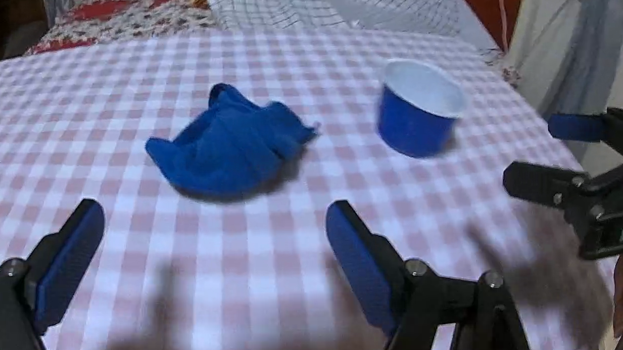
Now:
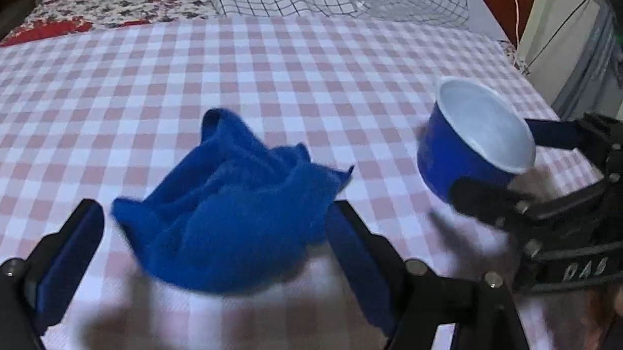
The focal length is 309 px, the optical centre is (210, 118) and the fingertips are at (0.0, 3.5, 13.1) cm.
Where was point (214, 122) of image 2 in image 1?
[217, 95]
